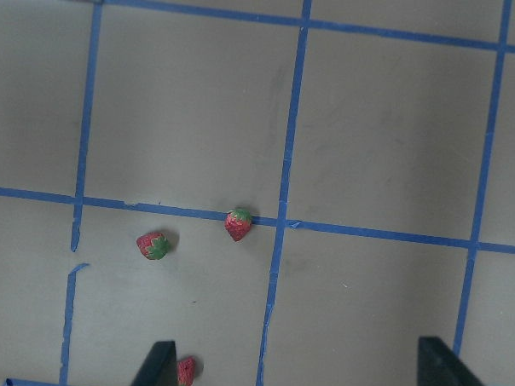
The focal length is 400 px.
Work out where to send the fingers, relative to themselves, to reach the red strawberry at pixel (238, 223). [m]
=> left by 0.045 meters / up by 0.007 meters / forward by 0.290 meters
